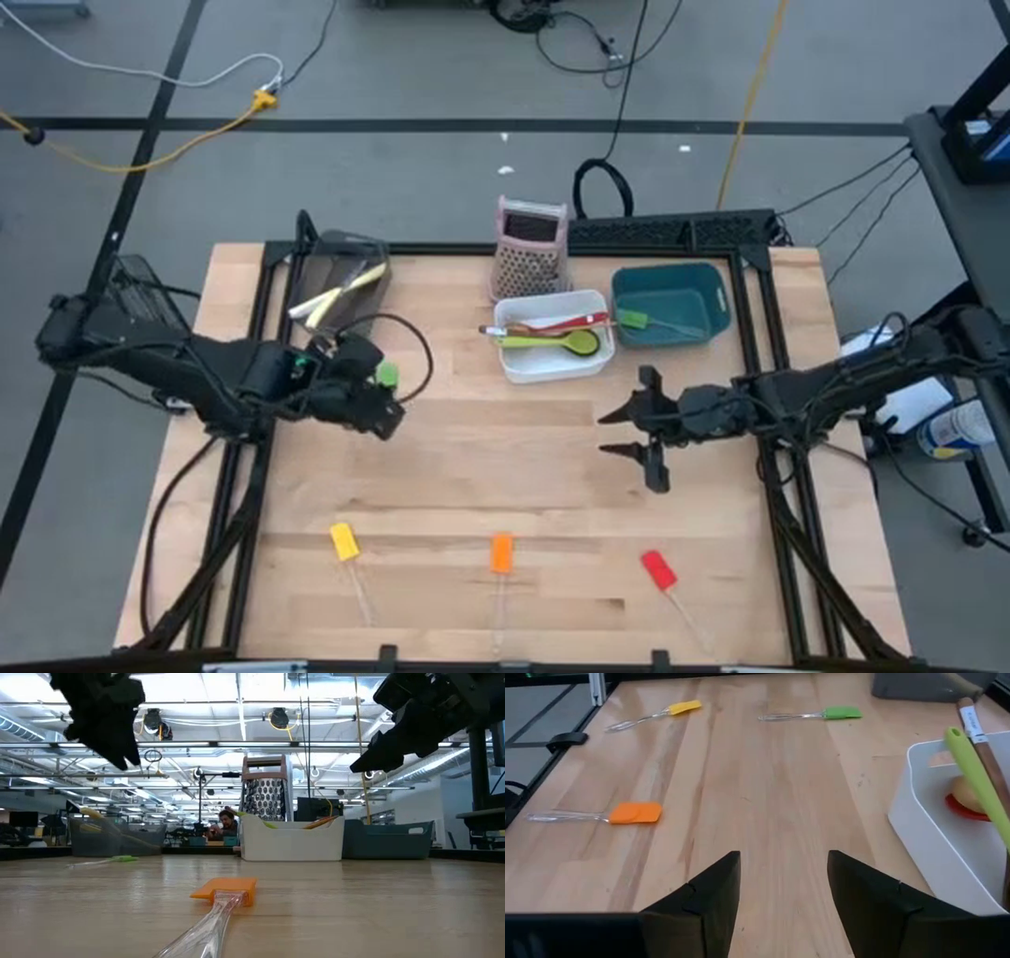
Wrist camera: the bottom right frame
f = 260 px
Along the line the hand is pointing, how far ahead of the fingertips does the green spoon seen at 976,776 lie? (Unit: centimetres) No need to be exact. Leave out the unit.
13
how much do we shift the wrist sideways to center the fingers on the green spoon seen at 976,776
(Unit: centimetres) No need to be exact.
18 right
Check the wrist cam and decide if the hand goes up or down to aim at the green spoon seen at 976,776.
up
